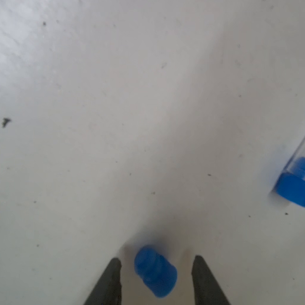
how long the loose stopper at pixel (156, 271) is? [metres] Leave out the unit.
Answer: 0.025
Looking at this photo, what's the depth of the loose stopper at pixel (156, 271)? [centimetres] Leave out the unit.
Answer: 9.9
